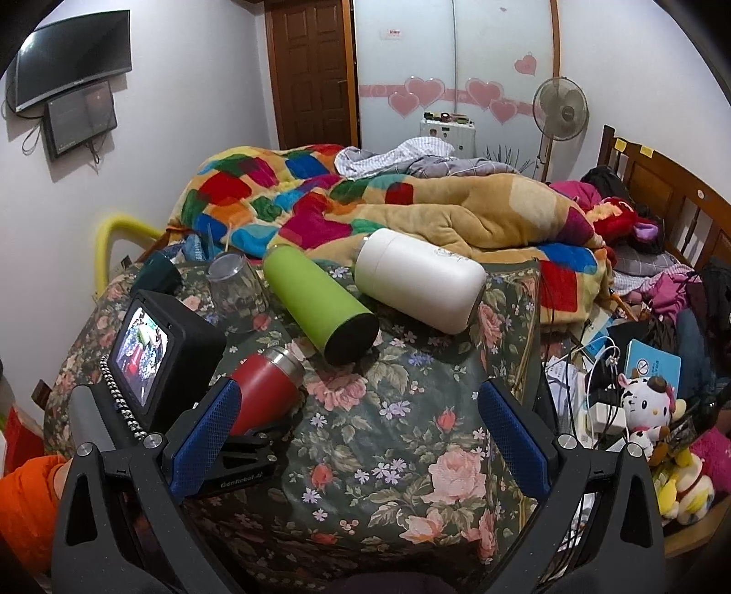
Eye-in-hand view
How far does the camera sit from the point at (518, 214)? -> 54.7 centimeters
Camera-to-point at (180, 374) range? -> 11.1 centimeters
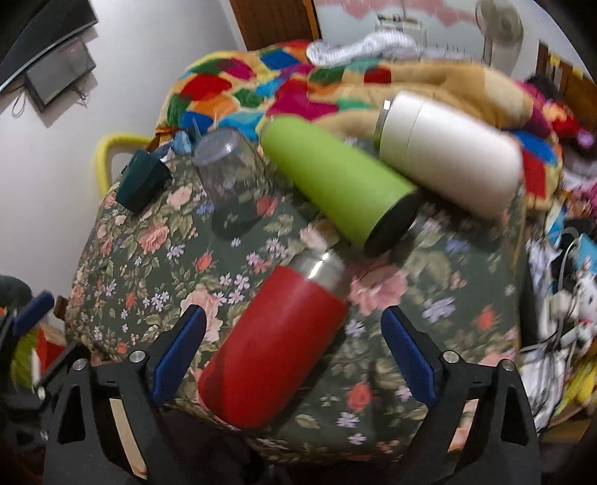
How far does the camera sit from the point at (368, 91)? -> 46.6 centimeters
Camera-to-point at (308, 146) range? -> 19.1 centimeters
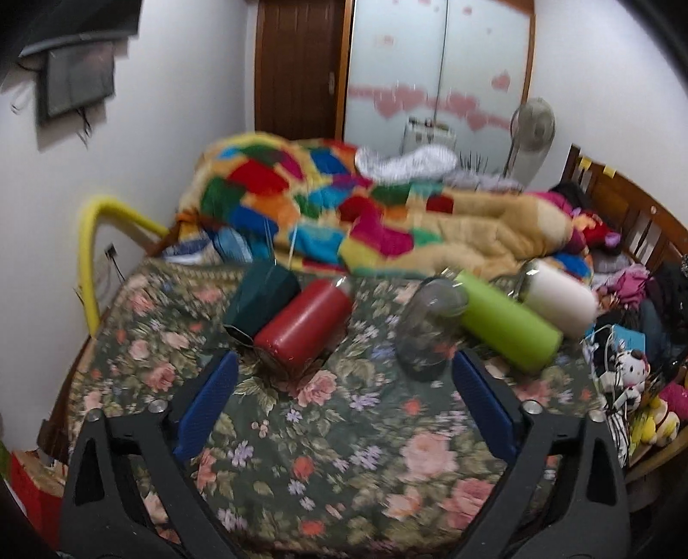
How far does the camera sit from the point at (203, 351)? -> 30.1 centimeters
Camera-to-point at (445, 339) range? -> 26.0 centimeters
